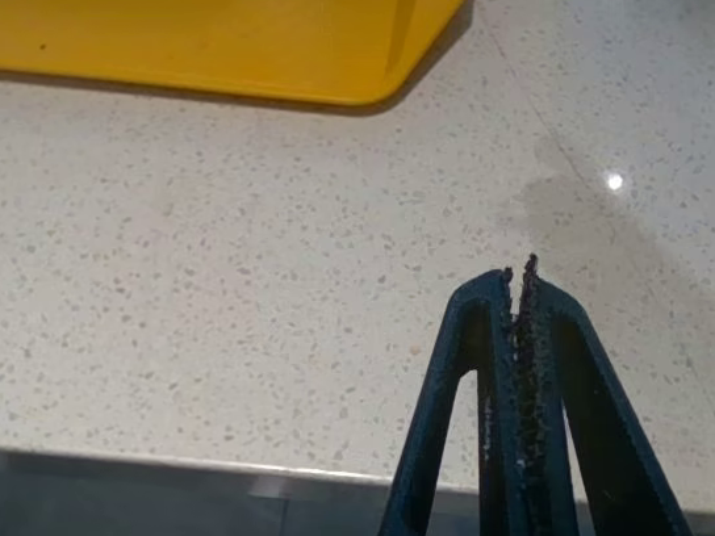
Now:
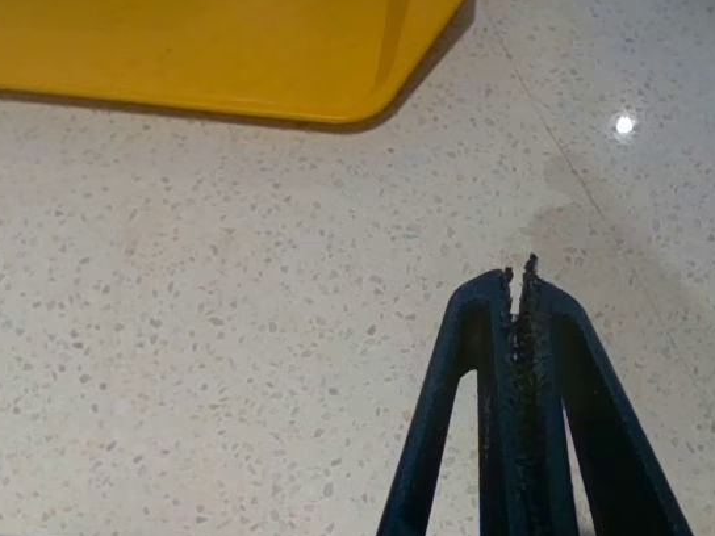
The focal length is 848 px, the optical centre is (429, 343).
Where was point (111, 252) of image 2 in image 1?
[150, 213]
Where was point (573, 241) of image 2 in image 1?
[561, 206]
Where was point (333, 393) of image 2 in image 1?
[348, 331]
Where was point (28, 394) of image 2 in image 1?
[75, 331]
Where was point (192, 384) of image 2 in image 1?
[222, 323]
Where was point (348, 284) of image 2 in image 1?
[362, 240]
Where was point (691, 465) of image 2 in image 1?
[668, 394]
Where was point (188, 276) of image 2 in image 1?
[219, 233]
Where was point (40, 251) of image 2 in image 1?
[87, 212]
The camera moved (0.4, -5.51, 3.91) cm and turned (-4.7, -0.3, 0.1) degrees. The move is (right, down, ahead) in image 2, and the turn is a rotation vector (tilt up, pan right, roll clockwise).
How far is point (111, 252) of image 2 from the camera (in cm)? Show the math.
Same point in image 1: (150, 213)
Lens distortion: small
With the camera's turn undone = (150, 213) rotated by (4.7, 0.3, -0.1) degrees = (150, 142)
Parallax in y = 142 − 252 = -110 px
Pixels from centre = 142 − 343 = -201 px
Depth = (focal length × move down − pixels from centre × move ahead) ÷ parallax = (848 × (-5.51) − (-201) × 3.91) ÷ (-110) = (-4672.48 − (-785.91)) ÷ (-110) = -3886.57 ÷ (-110) = 35.3 cm
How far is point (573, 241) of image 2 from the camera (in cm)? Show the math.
Same point in image 1: (561, 206)
Lens distortion: small
With the camera's turn undone = (561, 206) rotated by (4.7, 0.3, -0.1) degrees = (568, 133)
Parallax in y = 133 − 241 = -108 px
Pixels from centre = 133 − 343 = -210 px
Depth = (focal length × move down − pixels from centre × move ahead) ÷ parallax = (848 × (-5.51) − (-210) × 3.91) ÷ (-108) = (-4672.48 − (-821.1)) ÷ (-108) = -3851.38 ÷ (-108) = 35.7 cm
